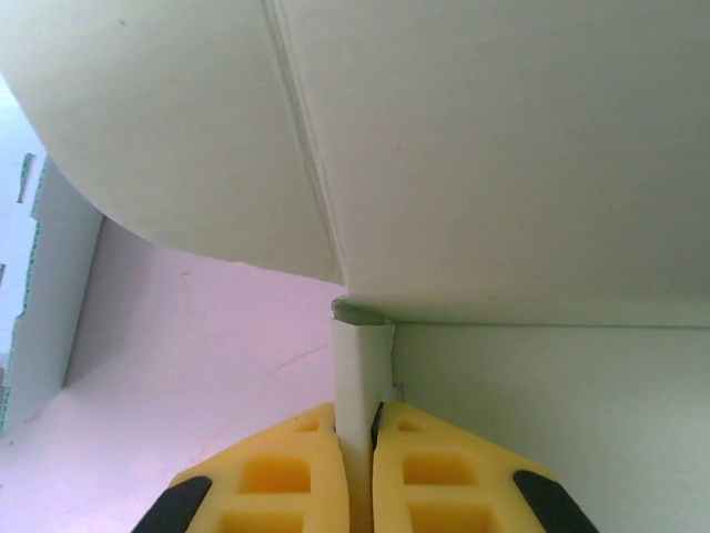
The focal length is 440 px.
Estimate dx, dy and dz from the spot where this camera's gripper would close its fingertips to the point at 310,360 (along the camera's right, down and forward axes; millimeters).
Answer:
(-14, -9, 27)

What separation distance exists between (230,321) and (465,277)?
0.086 metres

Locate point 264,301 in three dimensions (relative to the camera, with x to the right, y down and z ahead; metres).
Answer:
(-0.027, 0.010, 0.127)

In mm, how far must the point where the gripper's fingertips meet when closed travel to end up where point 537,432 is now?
39

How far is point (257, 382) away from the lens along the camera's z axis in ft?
0.412

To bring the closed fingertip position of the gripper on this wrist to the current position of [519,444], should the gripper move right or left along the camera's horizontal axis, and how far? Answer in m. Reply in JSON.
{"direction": "right", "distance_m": 0.035}

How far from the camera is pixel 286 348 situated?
0.404ft

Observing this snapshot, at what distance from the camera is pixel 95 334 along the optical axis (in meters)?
0.150

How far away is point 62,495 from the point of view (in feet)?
0.489

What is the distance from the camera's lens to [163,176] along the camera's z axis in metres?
0.066

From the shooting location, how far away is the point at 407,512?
0.055 metres

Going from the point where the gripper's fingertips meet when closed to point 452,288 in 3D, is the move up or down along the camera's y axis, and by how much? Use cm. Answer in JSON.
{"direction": "up", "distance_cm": 3.1}

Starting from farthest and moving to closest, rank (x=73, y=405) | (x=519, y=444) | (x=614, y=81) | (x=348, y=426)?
(x=73, y=405), (x=519, y=444), (x=348, y=426), (x=614, y=81)

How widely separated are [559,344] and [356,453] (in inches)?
2.11

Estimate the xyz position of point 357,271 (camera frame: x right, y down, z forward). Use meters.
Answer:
(0.000, 0.001, 0.070)

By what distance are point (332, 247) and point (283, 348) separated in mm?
64

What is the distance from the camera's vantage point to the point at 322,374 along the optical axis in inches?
4.68

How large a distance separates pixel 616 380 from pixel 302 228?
78mm

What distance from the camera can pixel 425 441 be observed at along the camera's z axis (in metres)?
0.074

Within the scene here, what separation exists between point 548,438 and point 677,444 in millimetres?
25

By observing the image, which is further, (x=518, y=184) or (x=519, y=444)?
(x=519, y=444)

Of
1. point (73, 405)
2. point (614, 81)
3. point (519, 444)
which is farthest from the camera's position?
point (73, 405)

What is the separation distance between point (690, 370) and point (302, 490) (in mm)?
84

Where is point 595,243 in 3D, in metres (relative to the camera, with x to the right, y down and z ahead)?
(0.033, -0.003, 0.059)

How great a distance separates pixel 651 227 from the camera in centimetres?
5.7

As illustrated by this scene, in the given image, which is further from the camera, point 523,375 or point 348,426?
point 523,375

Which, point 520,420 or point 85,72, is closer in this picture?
point 85,72
